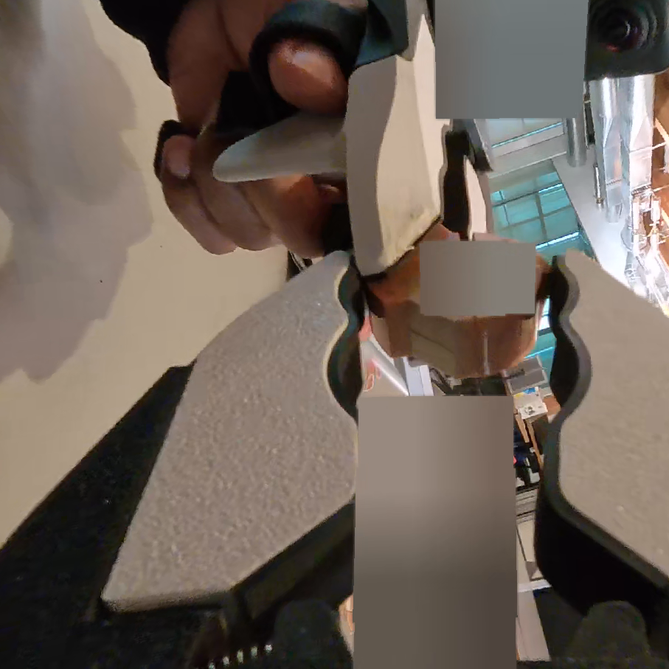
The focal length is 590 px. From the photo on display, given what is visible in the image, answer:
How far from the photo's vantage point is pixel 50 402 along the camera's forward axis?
213mm

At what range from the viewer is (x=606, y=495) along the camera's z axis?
0.068 meters

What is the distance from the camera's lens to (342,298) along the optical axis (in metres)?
0.112

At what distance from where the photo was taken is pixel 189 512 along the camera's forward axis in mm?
76

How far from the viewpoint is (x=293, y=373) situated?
9.4cm

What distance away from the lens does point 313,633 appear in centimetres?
6.1

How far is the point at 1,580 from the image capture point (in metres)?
0.073

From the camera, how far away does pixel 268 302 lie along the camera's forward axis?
112mm
